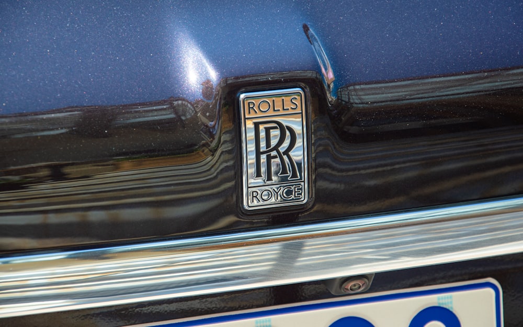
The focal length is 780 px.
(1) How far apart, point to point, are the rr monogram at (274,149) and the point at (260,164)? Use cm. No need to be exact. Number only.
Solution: 1
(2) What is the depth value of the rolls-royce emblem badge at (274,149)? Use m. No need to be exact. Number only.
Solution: 0.42
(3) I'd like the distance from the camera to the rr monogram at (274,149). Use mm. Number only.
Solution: 425
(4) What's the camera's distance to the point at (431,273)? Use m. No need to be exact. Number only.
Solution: 0.49
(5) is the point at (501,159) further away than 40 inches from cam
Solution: No
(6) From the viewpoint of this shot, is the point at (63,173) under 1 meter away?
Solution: Yes
